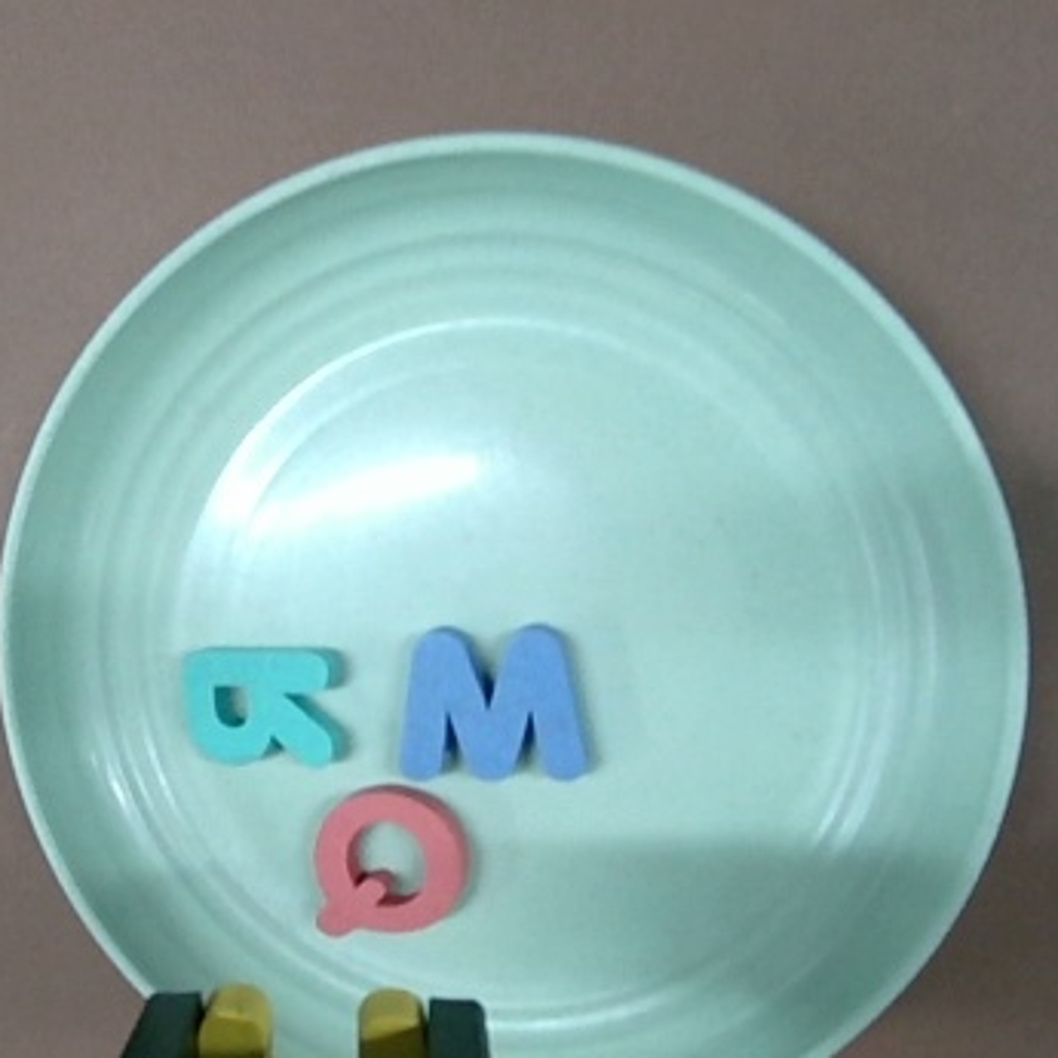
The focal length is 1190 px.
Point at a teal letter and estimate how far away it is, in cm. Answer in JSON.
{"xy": [259, 706], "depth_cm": 25.8}
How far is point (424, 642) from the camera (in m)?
0.247
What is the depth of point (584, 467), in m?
0.239
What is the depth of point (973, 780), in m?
0.214
